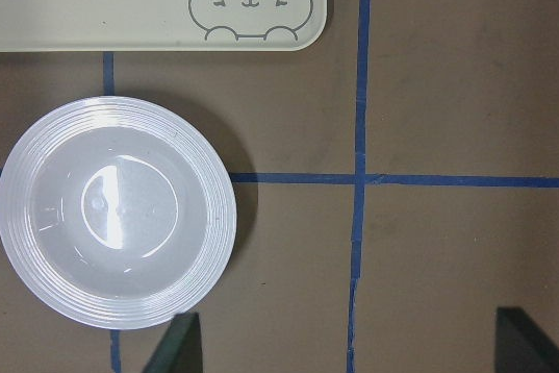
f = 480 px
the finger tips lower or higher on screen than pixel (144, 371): Higher.
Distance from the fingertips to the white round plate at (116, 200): 372 mm.
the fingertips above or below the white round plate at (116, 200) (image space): Below.
